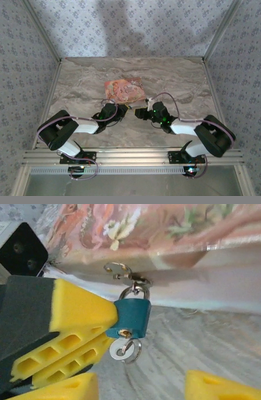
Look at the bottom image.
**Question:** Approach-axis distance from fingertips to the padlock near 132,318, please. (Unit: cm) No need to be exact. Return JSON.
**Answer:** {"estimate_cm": 5}

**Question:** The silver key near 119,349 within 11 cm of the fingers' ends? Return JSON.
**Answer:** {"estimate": true}

